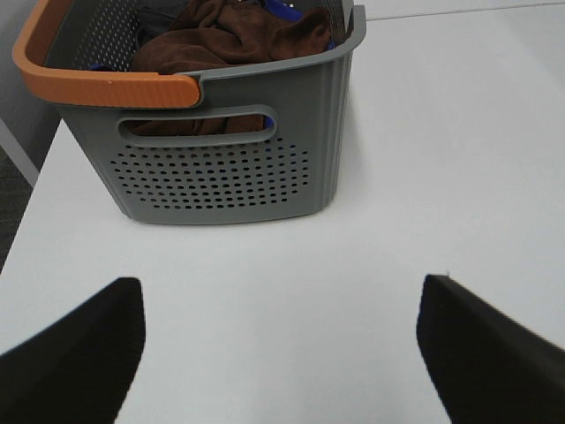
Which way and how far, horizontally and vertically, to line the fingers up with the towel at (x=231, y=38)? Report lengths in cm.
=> You'd go 4.9 centimetres left and 6.0 centimetres up.
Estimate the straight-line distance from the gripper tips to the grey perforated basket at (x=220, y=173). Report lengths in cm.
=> I estimate 26.8 centimetres.
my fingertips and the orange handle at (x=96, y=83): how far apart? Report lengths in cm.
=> Something like 24.6 centimetres.
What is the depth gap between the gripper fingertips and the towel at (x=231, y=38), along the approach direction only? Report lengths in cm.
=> 41.4 centimetres along the approach axis.
